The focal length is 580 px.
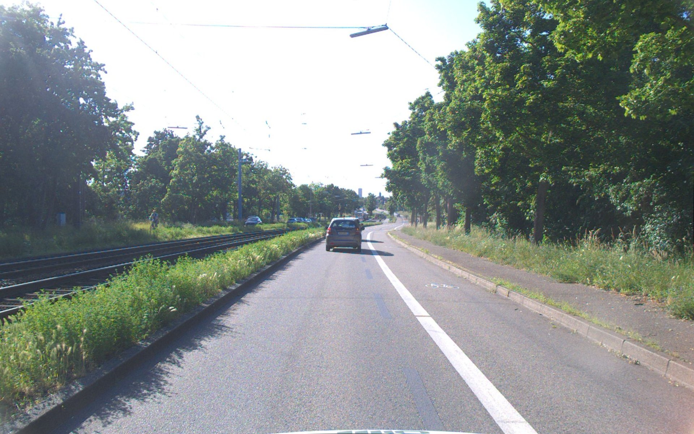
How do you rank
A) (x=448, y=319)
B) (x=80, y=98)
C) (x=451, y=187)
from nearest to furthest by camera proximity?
(x=448, y=319) → (x=451, y=187) → (x=80, y=98)

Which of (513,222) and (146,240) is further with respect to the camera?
(513,222)

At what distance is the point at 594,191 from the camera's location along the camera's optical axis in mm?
24131

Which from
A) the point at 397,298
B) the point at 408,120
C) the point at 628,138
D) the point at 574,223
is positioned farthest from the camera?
the point at 408,120

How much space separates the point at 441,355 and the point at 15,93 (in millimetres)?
25685

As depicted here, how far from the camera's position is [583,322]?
28.1 feet

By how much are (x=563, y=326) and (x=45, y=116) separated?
26.5m

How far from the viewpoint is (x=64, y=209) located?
49.6 metres

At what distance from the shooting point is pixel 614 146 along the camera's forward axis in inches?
772

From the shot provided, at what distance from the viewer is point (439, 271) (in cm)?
1767

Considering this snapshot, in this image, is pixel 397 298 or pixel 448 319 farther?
pixel 397 298

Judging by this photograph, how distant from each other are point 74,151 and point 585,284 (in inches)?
1046

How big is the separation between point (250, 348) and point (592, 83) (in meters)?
14.5

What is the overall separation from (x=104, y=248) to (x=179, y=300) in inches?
680

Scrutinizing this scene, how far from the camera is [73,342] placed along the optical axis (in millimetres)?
5275

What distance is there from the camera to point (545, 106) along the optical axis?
17.1m

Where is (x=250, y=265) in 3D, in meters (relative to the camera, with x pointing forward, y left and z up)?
(14.20, 2.48, -1.21)

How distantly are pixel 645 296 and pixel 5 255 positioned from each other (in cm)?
1726

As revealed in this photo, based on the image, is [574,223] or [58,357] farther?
[574,223]

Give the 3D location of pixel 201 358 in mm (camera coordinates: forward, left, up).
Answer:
(6338, 1640, -1497)

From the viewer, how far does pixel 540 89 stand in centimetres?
1739

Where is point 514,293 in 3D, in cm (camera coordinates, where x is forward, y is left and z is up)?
(1197, -332, -156)

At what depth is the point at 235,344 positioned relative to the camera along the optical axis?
694 centimetres
